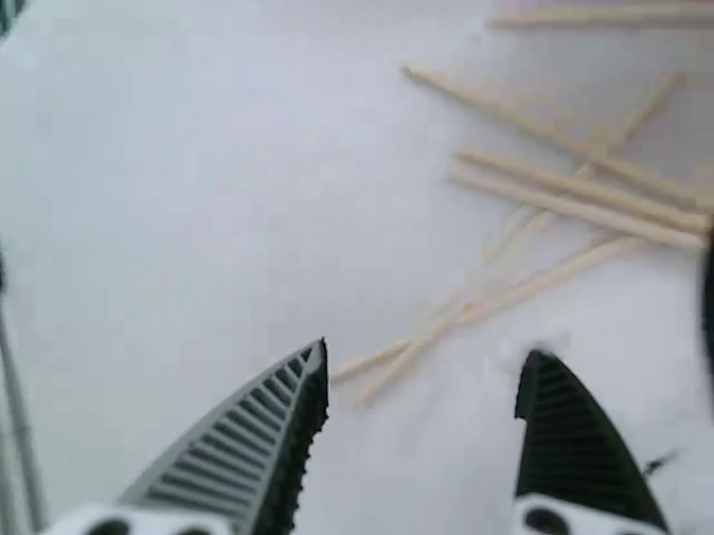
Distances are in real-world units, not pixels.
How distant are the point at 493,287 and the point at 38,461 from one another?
1.340 feet

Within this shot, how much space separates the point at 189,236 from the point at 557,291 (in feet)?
0.775

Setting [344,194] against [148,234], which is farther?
[148,234]

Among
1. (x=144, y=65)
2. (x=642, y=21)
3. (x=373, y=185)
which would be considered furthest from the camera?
(x=144, y=65)

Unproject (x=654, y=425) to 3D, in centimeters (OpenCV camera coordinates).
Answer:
(11.2, 5.9, 19.1)

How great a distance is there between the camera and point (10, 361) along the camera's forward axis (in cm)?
42.3

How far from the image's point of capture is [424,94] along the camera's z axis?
23.5 cm

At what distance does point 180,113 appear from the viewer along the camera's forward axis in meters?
0.339

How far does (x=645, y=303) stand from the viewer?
7.46 inches

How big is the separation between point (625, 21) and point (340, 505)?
0.852ft

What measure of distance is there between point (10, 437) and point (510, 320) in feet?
1.349

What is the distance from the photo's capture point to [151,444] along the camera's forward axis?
36.7cm

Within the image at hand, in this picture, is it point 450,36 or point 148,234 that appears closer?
point 450,36

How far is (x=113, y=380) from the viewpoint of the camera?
0.389 metres

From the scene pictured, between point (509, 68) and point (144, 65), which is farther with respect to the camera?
point (144, 65)

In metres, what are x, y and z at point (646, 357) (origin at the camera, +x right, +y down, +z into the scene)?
(0.109, 0.034, 0.191)

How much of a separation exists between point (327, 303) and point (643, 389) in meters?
0.152

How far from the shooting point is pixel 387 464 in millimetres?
257

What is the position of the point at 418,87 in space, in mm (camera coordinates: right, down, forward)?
(29, -85, 237)

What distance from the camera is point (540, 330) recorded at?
21.2cm

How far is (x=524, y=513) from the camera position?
0.242 feet

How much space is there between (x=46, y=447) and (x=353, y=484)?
0.305 m

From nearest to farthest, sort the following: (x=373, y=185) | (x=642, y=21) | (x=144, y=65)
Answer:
(x=642, y=21) → (x=373, y=185) → (x=144, y=65)
